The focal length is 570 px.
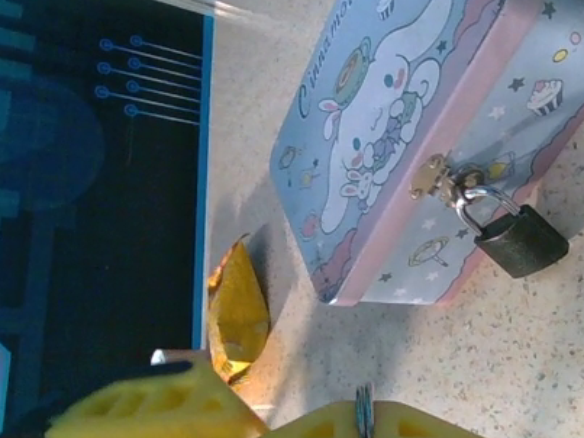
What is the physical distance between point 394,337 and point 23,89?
0.63m

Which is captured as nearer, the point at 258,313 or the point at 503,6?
the point at 503,6

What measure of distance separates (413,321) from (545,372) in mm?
99

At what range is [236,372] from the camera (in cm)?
49.3

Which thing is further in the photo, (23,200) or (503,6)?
(23,200)

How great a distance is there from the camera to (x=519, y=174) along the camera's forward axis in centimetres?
25.2

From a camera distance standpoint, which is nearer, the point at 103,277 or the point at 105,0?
the point at 103,277

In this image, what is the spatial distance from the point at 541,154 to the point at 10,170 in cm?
67.3

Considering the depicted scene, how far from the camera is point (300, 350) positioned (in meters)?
0.46

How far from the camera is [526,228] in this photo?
233mm

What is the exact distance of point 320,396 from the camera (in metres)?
0.42

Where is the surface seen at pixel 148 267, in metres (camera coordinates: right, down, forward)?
(-0.188, 0.065, 0.783)

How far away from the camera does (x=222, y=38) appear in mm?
775

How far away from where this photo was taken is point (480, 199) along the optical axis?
0.791ft

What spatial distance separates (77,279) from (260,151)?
0.31 m

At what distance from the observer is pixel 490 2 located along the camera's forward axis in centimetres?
19.6

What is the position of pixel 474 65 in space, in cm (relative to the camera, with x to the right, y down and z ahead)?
(6.7, -5.6, 20.3)

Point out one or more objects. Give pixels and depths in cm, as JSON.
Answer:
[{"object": "pale blue cartoon tin", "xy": [389, 139], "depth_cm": 24.6}, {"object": "small dark padlock", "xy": [522, 238], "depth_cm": 23.6}]
